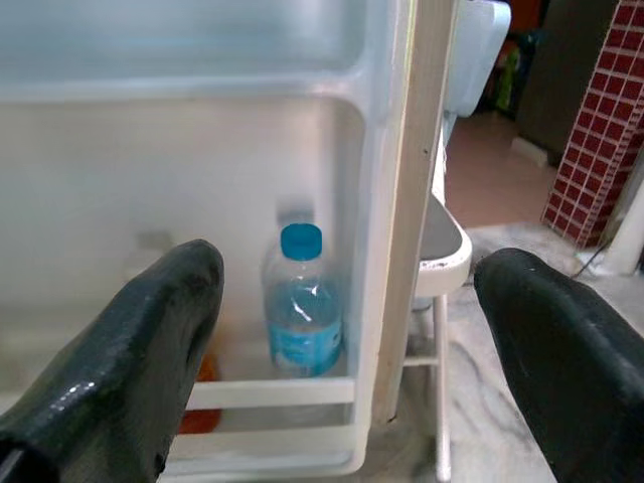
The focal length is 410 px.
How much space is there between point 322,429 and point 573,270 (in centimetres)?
99.4

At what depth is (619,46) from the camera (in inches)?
38.45

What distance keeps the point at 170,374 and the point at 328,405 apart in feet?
0.883

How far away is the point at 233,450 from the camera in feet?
1.084

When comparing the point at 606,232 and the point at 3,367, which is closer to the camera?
the point at 3,367

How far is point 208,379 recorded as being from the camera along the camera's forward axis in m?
0.350

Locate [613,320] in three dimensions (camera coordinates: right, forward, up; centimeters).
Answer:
(4.8, 6.5, -1.3)

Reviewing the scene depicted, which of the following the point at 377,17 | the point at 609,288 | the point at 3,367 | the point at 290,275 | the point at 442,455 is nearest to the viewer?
the point at 377,17

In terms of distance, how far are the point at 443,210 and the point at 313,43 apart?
0.355 metres

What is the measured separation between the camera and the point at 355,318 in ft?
0.853

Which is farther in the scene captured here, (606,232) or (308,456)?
(606,232)

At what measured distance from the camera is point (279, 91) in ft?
0.650

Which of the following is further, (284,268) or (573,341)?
(284,268)

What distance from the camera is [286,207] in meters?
0.305

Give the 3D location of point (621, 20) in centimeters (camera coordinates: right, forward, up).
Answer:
(72.5, 96.8, 52.6)

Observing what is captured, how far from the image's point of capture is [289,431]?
1.060 feet

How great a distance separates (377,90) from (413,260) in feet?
0.595

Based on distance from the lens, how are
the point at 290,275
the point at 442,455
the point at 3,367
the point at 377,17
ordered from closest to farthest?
the point at 377,17 → the point at 290,275 → the point at 3,367 → the point at 442,455

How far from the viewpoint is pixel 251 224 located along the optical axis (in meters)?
0.312

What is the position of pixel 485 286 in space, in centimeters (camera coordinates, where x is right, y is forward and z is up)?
(3.9, 9.7, -1.2)

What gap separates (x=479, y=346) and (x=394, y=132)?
0.795m

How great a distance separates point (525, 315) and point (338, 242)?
0.239m

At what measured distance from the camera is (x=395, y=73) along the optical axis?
0.178 meters
